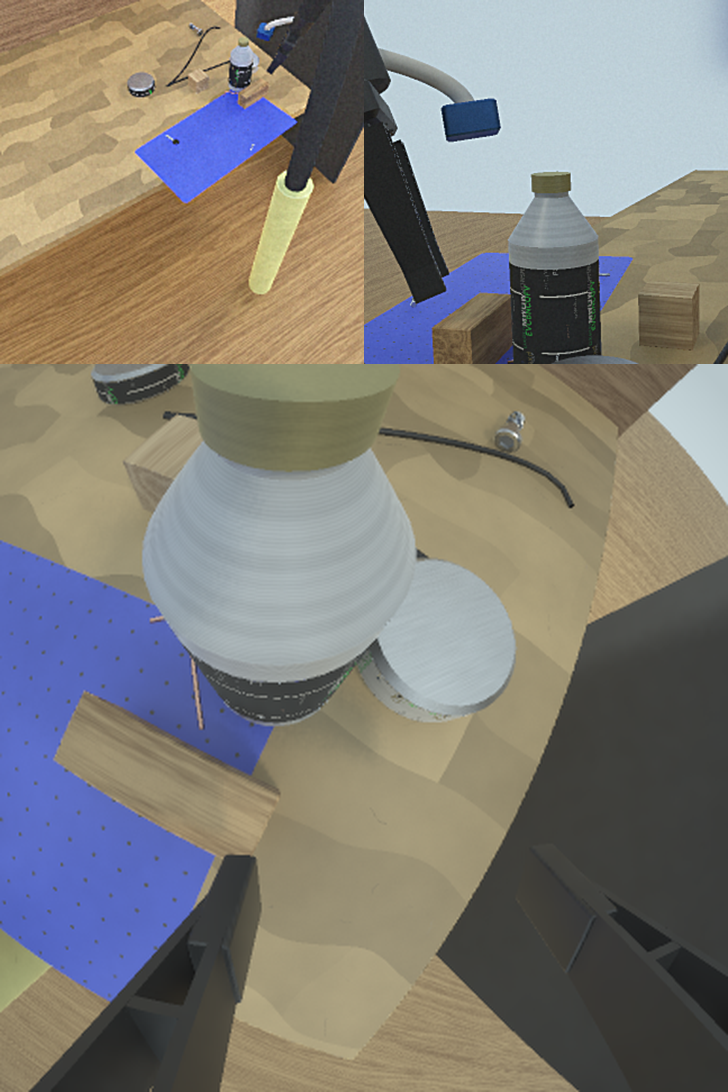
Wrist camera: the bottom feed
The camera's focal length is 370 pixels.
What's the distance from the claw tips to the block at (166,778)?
9.3cm
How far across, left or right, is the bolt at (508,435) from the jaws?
13.3cm right
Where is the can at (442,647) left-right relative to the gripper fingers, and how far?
3.5cm right
